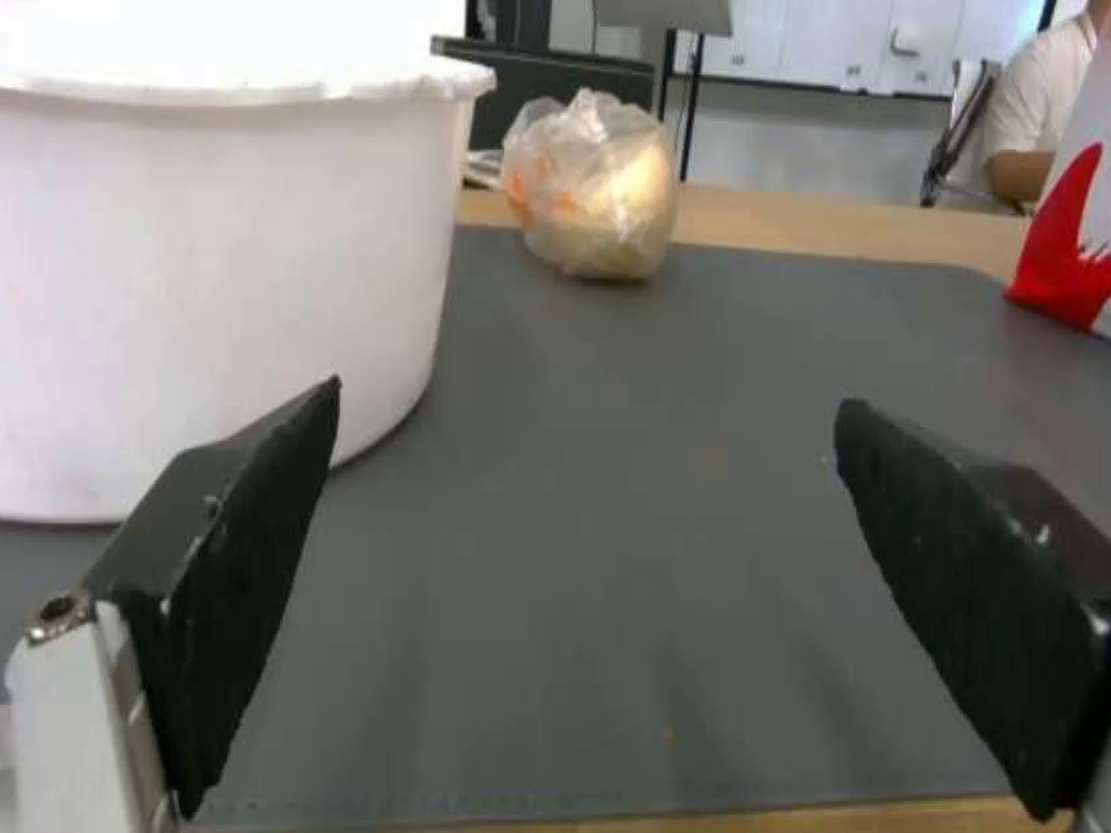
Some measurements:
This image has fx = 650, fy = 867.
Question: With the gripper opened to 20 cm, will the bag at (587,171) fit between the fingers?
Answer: Yes

